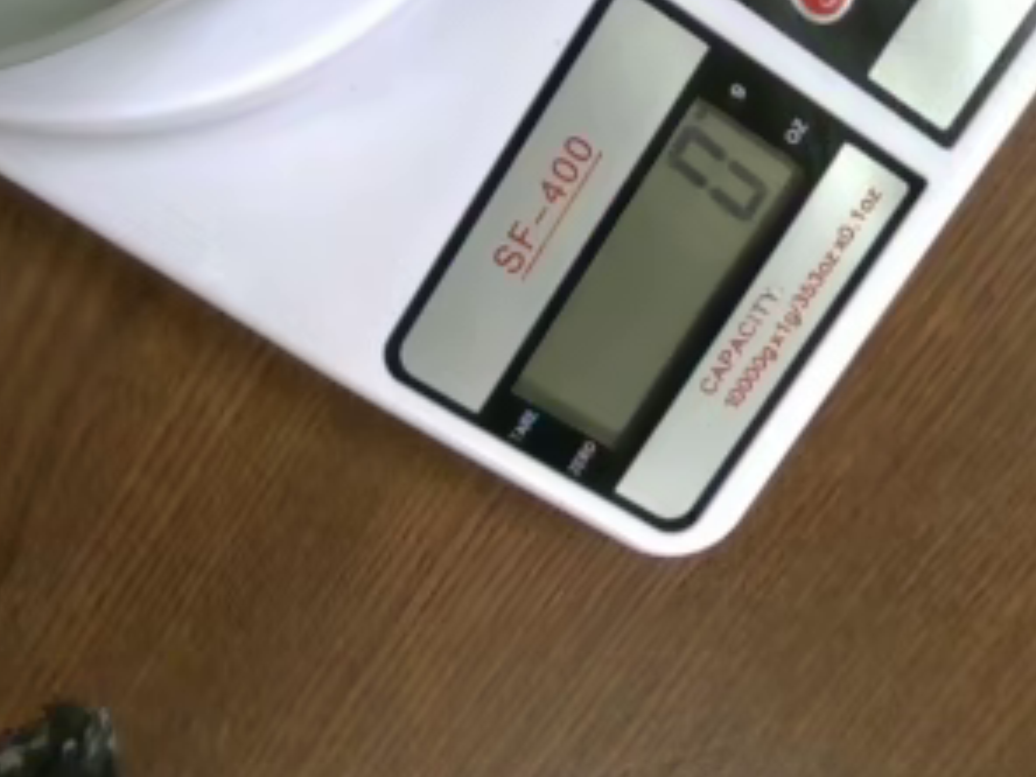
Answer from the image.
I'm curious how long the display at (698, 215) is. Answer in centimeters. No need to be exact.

5

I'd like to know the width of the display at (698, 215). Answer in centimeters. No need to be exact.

2

